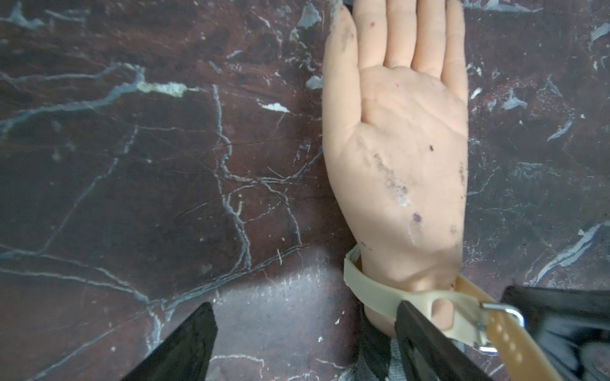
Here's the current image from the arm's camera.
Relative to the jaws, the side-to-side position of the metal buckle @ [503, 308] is 7.9 cm to the right.
